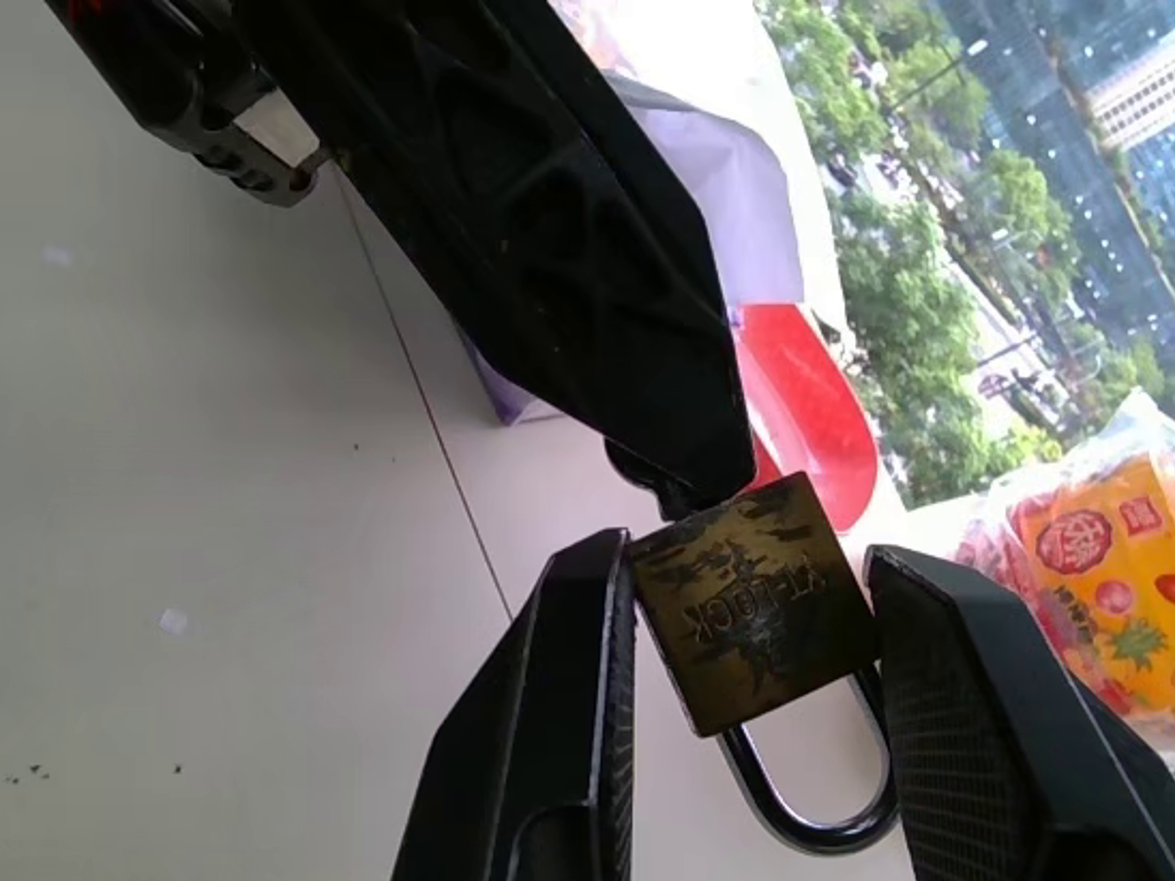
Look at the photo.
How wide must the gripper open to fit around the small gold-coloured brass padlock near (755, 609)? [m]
about 0.024 m

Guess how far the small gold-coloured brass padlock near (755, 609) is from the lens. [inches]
about 3.9 in

